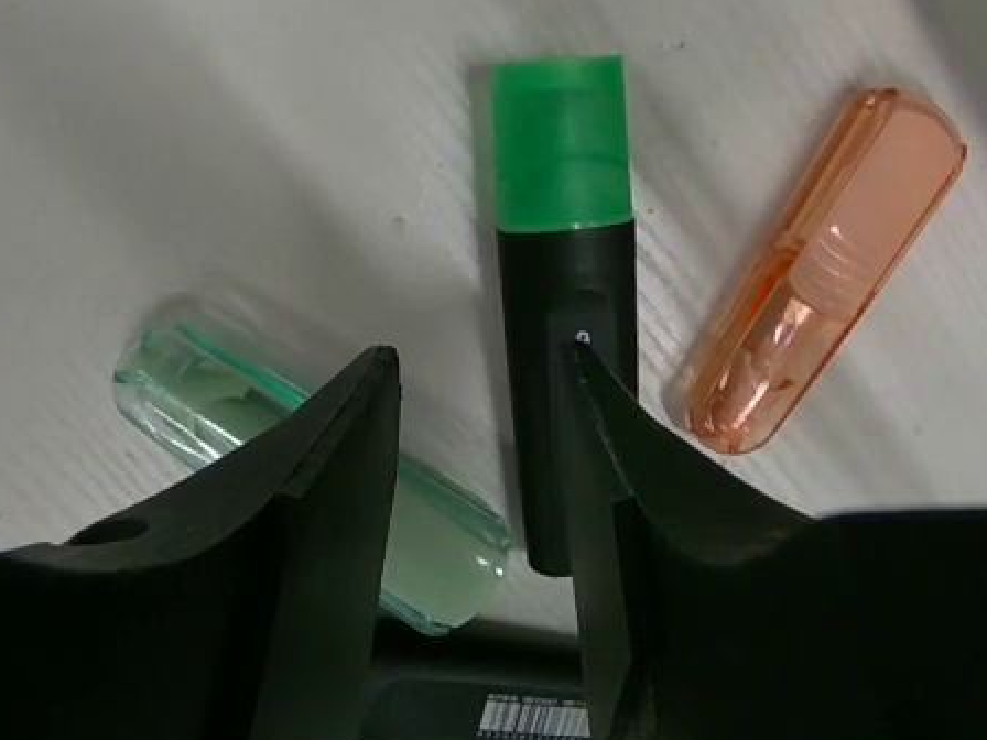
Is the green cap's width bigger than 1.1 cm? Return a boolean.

True

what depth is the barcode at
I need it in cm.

Approx. 17.7 cm.

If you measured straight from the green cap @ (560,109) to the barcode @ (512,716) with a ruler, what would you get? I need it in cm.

Approx. 12.3 cm.

